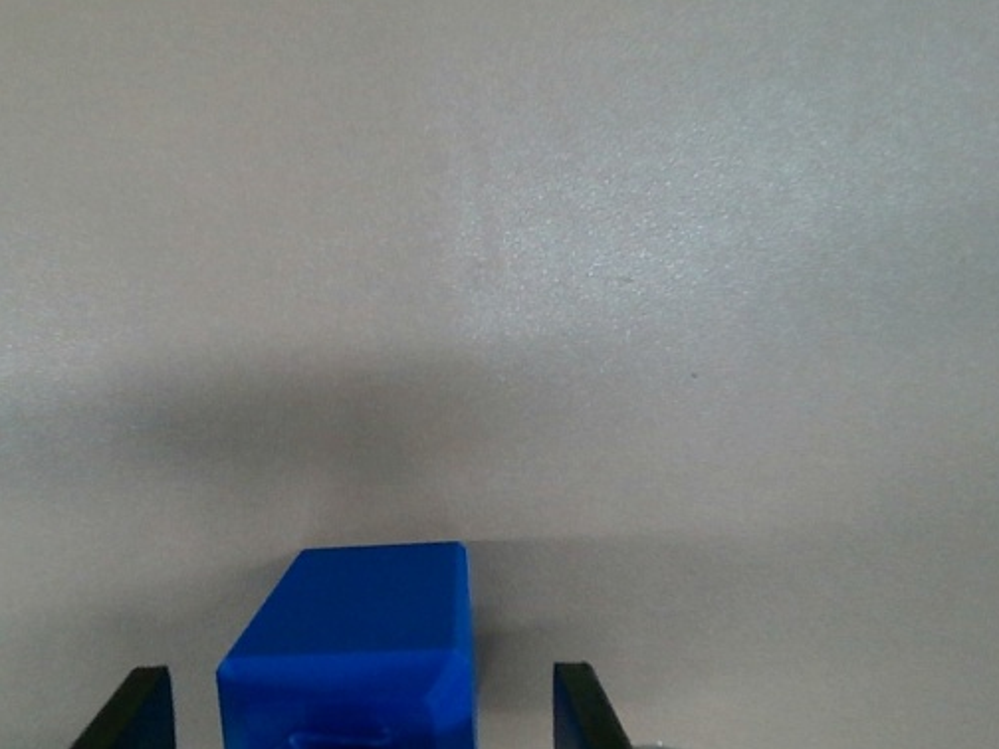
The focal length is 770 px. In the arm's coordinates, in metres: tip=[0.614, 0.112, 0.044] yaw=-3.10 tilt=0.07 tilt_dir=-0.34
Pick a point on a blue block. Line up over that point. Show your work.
Blue block: pixel (357, 714)
Spot straight below the gripper: (369, 669)
Offset right in the image ≈ 0.000 m
Offset up in the image ≈ 0.001 m
Image right, in the arm's axes = (cos(yaw), sin(yaw)) = (cos(-3.10), sin(-3.10)) = (-0.999, -0.042)
Image up, in the arm's axes = (-sin(yaw), cos(yaw)) = (0.042, -0.999)
Move = offset right · image right + offset up · image up = 0.000 · (-0.999, -0.042) + 0.001 · (0.042, -0.999) = (0.000, -0.001) m
Target = tip + move = (0.614, 0.112) + (0.000, -0.001) = (0.614, 0.111) m
Distance to move = √(0.000² + (-0.001)²) = 0.001 m
Lined up before moving (within 0.02 m)? 0.001 < 0.02, so yes
